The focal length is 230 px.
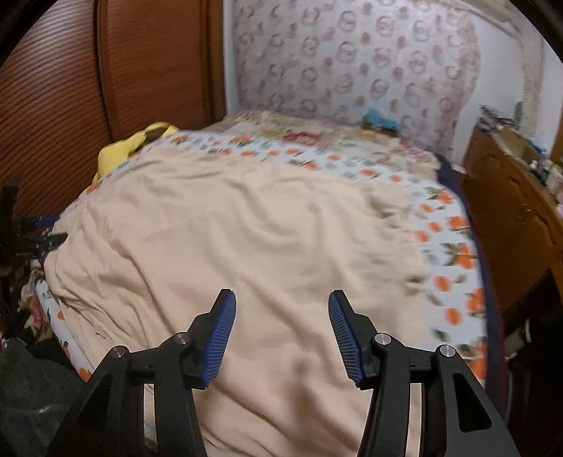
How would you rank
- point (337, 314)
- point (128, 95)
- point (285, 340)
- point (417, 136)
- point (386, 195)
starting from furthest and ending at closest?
point (417, 136), point (128, 95), point (386, 195), point (285, 340), point (337, 314)

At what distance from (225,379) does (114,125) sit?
103.6 cm

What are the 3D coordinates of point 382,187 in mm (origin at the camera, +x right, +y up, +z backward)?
(148, 62, -313)

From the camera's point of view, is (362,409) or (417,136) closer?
(362,409)

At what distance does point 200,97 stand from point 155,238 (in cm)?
128.5

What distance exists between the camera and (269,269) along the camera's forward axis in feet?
0.678

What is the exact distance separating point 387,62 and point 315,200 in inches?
77.22

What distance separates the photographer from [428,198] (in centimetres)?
30.4

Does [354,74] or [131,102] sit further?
[354,74]

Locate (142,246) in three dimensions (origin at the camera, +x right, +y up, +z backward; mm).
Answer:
(-158, -19, -226)

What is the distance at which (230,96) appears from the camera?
208.1 centimetres

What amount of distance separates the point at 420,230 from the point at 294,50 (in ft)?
6.908

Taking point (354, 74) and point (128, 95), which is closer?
point (128, 95)

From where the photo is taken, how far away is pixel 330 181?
316 mm

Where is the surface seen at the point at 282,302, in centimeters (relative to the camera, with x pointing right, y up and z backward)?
(0.1, -6.1, -18.2)

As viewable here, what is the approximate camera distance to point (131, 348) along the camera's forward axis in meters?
0.142

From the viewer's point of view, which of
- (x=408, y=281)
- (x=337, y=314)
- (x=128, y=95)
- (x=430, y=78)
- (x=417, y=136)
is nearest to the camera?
(x=337, y=314)

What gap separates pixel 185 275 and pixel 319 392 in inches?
6.10

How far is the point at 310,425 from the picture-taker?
0.108 metres

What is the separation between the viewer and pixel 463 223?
26.6 centimetres

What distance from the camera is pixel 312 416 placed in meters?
0.113

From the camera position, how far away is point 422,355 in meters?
0.064

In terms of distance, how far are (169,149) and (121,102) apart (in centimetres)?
64.5
